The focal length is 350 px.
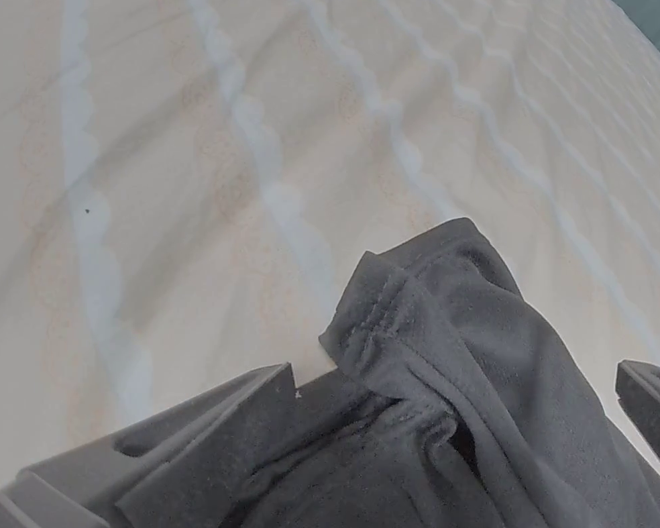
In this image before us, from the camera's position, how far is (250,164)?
154 mm

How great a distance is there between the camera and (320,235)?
5.87 inches

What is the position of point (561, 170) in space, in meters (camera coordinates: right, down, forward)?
(0.163, -0.064, 0.204)

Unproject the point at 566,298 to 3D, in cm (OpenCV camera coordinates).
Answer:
(12.6, 2.4, 16.2)

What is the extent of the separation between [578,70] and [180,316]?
1.473 feet

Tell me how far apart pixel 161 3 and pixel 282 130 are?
0.123 m

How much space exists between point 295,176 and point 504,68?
21.7 cm

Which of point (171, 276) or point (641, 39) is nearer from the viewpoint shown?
point (171, 276)

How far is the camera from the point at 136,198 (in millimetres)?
136

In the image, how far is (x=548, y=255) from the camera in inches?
6.72

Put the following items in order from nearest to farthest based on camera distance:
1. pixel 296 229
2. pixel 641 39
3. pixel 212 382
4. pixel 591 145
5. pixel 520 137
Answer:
pixel 212 382 → pixel 296 229 → pixel 520 137 → pixel 591 145 → pixel 641 39

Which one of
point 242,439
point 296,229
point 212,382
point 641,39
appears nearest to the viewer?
point 242,439

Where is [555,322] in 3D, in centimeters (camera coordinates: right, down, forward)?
(11.3, 3.5, 15.5)

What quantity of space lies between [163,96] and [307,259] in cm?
10.4

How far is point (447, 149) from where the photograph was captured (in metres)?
0.186

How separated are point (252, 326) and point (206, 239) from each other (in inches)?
1.46

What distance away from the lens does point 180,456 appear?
67 mm

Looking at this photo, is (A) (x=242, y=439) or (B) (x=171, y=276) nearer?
(A) (x=242, y=439)

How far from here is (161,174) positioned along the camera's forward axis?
0.142m

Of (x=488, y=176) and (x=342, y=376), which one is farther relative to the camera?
(x=488, y=176)

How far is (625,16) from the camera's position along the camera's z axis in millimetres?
595

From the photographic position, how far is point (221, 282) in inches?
5.26

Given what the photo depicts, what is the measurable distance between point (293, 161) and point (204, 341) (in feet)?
0.278
